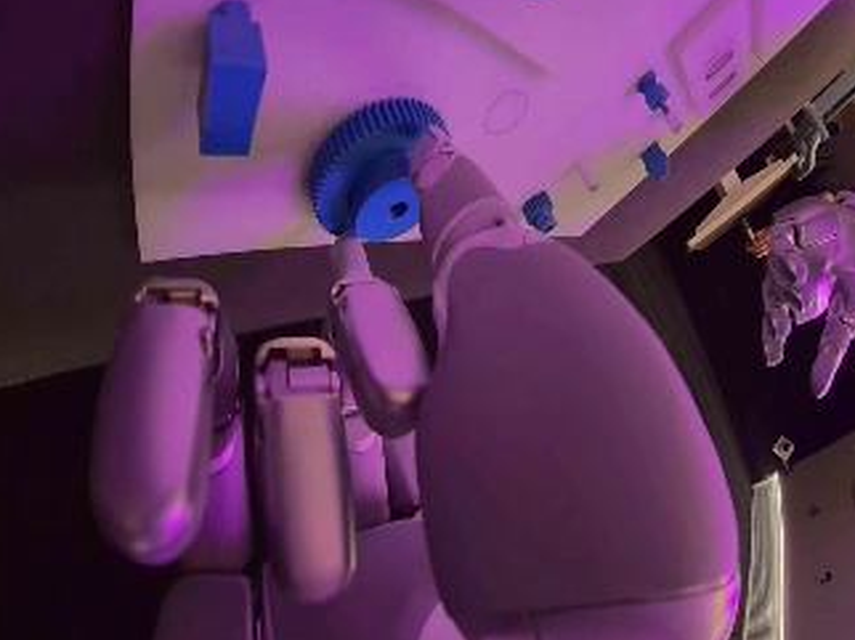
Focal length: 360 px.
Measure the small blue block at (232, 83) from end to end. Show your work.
True span ≈ 3.0 cm
Edges: (232, 1), (232, 155)
Apparent span = 155 − 1 = 154 px
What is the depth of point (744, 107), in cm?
28.7
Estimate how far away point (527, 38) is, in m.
0.106
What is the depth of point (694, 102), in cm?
21.2
